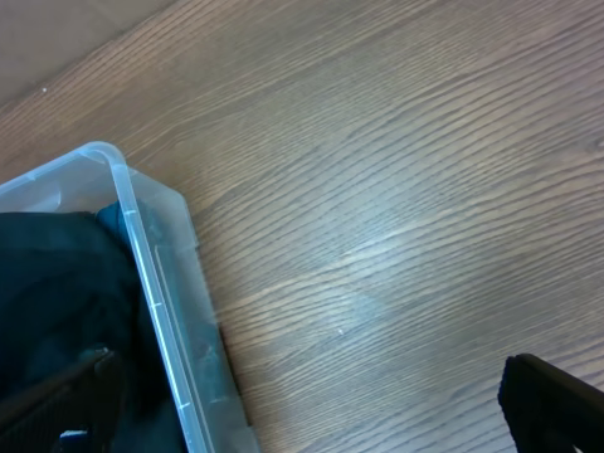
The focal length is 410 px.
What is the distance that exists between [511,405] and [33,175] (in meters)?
0.408

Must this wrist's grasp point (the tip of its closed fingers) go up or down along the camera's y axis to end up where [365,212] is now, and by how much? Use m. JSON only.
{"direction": "up", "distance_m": 0.050}

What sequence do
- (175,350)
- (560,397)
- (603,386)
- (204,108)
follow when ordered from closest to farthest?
(560,397) → (175,350) → (603,386) → (204,108)

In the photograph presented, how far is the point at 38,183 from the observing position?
0.376 meters

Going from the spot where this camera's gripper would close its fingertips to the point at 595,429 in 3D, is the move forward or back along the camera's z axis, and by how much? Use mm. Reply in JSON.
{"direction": "back", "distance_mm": 31}

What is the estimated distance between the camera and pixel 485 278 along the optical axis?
1.290 feet

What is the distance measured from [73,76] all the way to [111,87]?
2.48 inches

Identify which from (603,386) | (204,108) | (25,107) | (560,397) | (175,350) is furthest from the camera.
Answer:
(25,107)

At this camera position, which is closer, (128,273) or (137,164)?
(128,273)

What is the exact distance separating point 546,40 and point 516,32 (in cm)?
3.0

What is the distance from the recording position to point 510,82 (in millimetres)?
404

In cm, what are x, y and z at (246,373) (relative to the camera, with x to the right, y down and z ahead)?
(-6.1, 15.9, 44.5)

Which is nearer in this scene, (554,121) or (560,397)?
(560,397)

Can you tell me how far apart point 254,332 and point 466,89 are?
0.340m

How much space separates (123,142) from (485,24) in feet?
1.429

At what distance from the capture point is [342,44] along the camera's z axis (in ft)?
1.482

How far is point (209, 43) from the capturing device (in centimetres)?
49.4

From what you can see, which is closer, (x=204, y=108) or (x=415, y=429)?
(x=415, y=429)

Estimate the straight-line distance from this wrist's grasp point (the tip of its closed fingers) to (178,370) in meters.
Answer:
0.259

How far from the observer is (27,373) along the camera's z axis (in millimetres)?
389

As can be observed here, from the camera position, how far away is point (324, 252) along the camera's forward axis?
0.436 metres

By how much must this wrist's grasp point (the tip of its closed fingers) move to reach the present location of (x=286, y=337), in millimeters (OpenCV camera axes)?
(-19, 85, 343)

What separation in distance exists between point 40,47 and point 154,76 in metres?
0.143

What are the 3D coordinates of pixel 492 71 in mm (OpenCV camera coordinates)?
(195, -159, 409)

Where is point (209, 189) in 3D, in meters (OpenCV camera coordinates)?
(-0.107, -0.043, 0.476)

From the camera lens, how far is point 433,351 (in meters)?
0.399

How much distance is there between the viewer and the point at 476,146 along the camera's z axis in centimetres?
40.7
